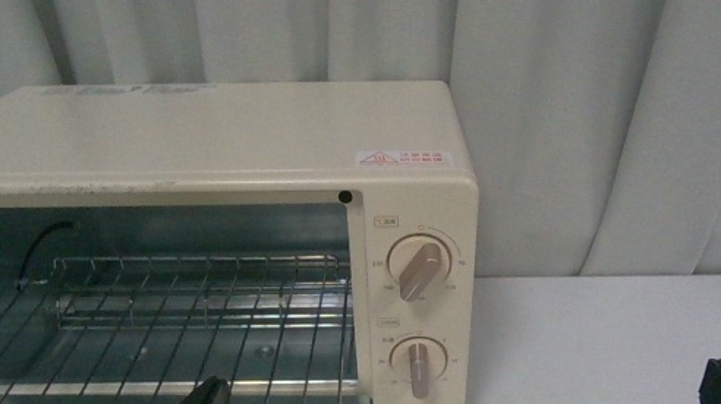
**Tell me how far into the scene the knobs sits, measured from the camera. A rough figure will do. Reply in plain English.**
Maybe 0.33 meters.

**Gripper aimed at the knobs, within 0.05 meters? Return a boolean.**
False

